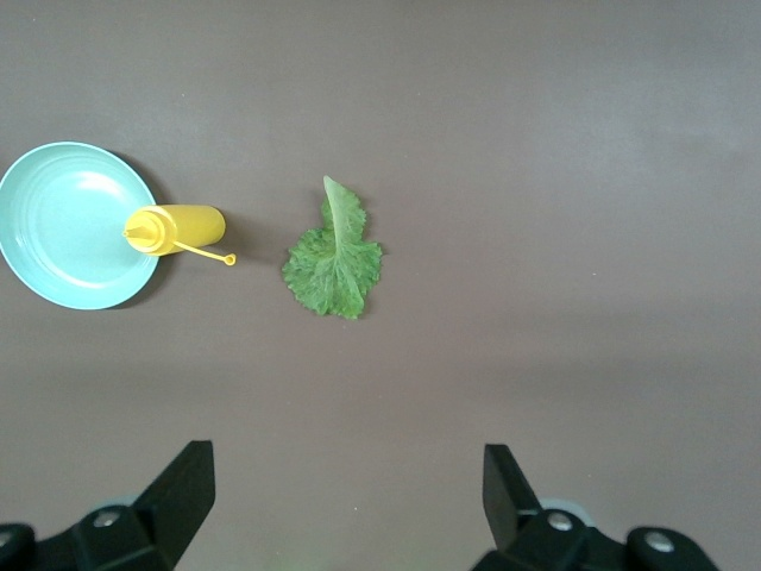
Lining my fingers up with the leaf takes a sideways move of 4.9 centimetres left.
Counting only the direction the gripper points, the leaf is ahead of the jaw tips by 40.6 centimetres.
